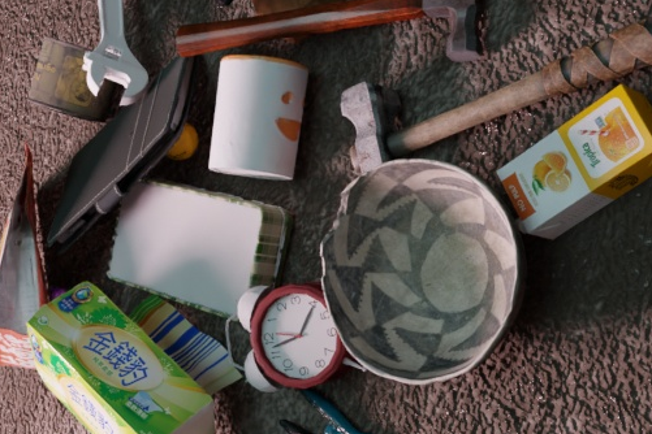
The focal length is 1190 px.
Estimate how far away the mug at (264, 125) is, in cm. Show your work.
Edge pixels: (266, 56), (250, 177)
Real span ~ 11.4 cm
Apparent span = sqrt((266 - 250)**2 + (177 - 56)**2) = 122 px
Depth = focal length * real span / apparent span = 1190 * 11.4 / 122 = 111.2 cm
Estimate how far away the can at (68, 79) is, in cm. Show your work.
Edge pixels: (34, 69), (119, 94)
Real span ~ 9.7 cm
Apparent span = sqrt((119 - 34)**2 + (94 - 69)**2) = 89 px
Depth = focal length * real span / apparent span = 1190 * 9.7 / 89 = 129.7 cm
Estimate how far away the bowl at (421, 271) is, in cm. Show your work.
Edge pixels: (417, 158), (417, 385)
Real span ~ 18.2 cm
Apparent span = 385 - 158 = 227 px
Depth = focal length * real span / apparent span = 1190 * 18.2 / 227 = 95.4 cm
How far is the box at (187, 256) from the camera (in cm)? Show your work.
Edge pixels: (115, 229), (279, 268)
Real span ~ 16.6 cm
Apparent span = sqrt((279 - 115)**2 + (268 - 229)**2) = 169 px
Depth = focal length * real span / apparent span = 1190 * 16.6 / 169 = 116.9 cm
